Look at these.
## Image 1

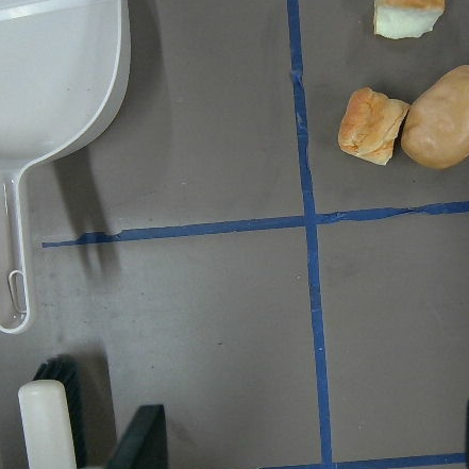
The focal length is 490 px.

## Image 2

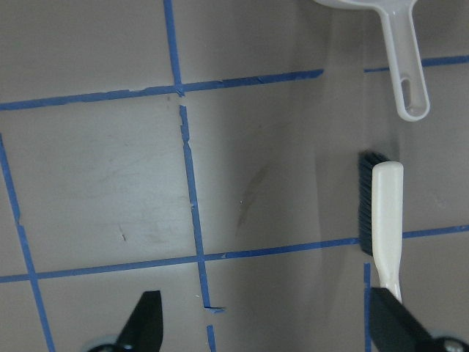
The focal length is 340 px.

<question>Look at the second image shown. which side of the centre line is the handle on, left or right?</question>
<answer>right</answer>
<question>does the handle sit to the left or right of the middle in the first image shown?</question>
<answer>left</answer>
